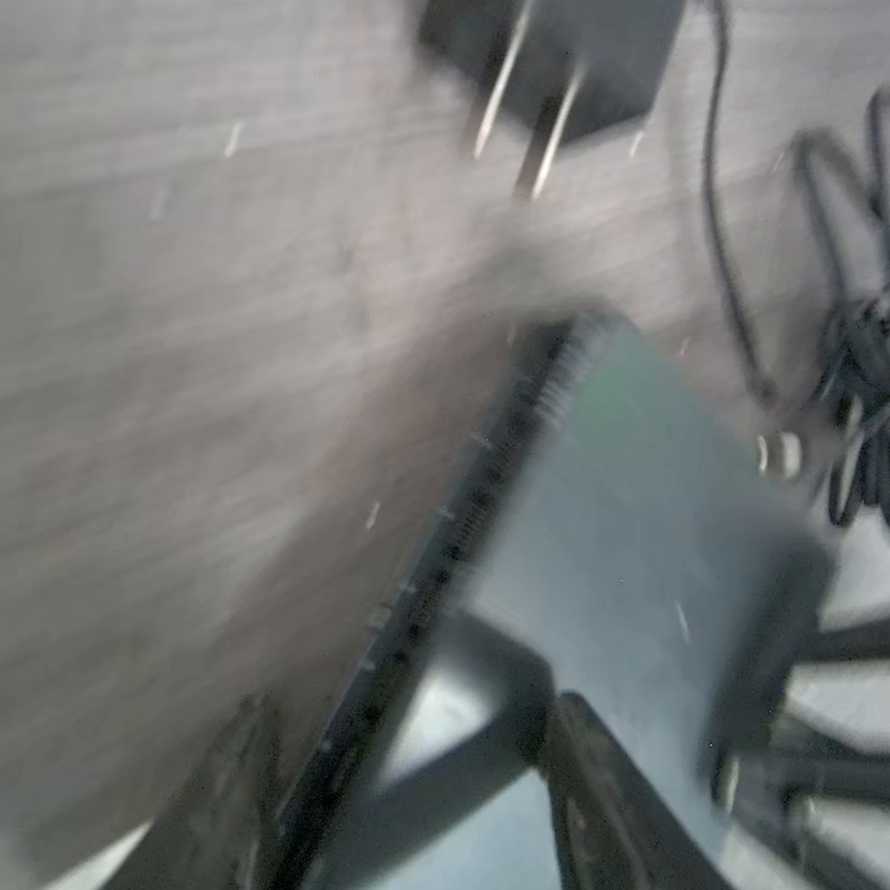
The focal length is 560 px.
need to line up on the black adapter, how much each way
A. 2 cm right, then 10 cm down
B. 2 cm left, then 10 cm down
C. 2 cm left, then 10 cm up
D. 2 cm right, then 10 cm up
D. 2 cm right, then 10 cm up
What distance along the pointing axis separates the jaws from the black adapter?
A. 2 cm
B. 6 cm
C. 3 cm
C. 3 cm
